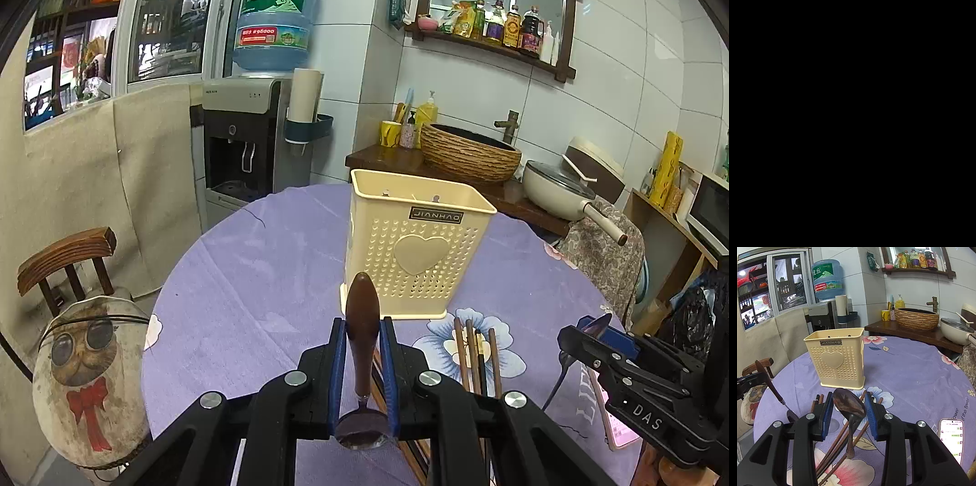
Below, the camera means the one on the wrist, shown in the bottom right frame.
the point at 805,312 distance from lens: 94 centimeters
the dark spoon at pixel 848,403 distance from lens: 11 centimeters
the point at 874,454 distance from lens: 16 centimeters
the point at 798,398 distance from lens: 29 centimeters
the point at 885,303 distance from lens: 107 centimeters
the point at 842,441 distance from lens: 19 centimeters
